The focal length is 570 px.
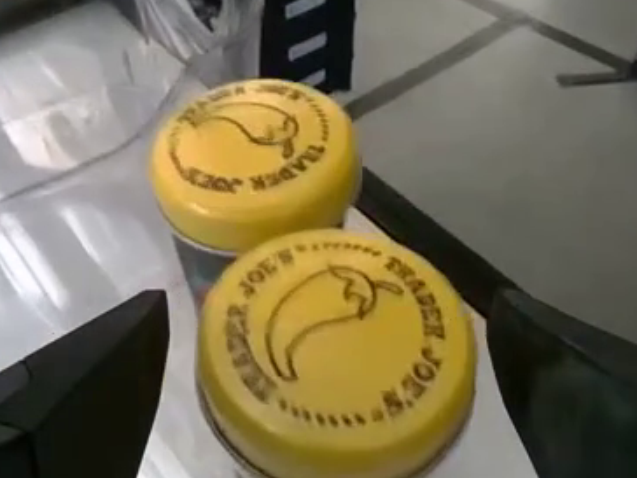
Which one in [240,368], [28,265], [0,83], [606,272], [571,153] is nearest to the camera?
[240,368]

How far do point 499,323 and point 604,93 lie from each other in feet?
5.739

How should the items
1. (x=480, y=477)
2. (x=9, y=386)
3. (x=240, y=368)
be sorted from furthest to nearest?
(x=480, y=477) → (x=240, y=368) → (x=9, y=386)

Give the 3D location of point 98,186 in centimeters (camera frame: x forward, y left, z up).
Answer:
(27.3, 10.9, 2.6)

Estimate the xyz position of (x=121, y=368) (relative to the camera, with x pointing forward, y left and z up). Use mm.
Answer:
(79, 28, -18)

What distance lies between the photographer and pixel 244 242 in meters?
0.130

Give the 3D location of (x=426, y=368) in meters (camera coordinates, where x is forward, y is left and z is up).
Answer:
(0.090, -0.017, -0.020)

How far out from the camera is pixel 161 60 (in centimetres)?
33.9

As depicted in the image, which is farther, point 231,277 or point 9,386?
point 231,277

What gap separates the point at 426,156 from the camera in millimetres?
1457

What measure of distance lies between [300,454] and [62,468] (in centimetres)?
3.4

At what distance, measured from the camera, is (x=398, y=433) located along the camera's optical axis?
84mm

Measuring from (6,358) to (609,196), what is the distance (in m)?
1.414

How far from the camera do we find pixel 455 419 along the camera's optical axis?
87 millimetres

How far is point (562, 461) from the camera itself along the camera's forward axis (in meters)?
0.086

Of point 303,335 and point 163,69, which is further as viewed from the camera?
point 163,69

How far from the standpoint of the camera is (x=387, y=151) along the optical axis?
4.810ft

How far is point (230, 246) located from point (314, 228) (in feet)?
0.066

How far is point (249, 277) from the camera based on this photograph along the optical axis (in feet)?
0.335

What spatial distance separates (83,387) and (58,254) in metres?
0.200

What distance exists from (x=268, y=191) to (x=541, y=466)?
76mm

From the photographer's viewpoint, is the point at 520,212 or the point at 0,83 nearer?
the point at 0,83

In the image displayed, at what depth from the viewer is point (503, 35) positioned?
181.1cm
